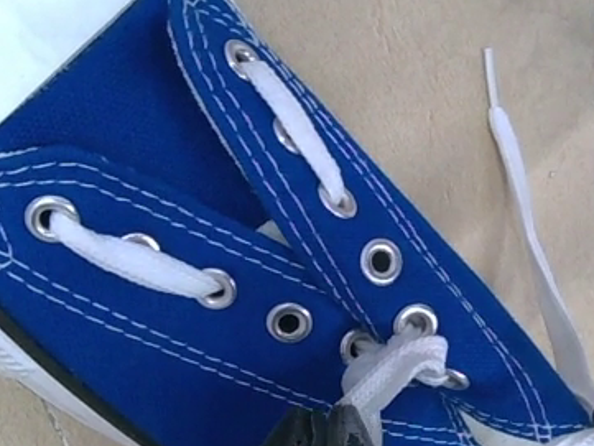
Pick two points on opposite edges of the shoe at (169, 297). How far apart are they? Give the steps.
Physical size: about 8.5 cm
Edge pixels: (71, 414), (328, 110)
Size in pixels = sqrt((328 - 71)^2 + (414 - 110)^2) = 398 px
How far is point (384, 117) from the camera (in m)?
0.208
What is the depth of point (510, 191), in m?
0.233
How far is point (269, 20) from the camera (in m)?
0.190
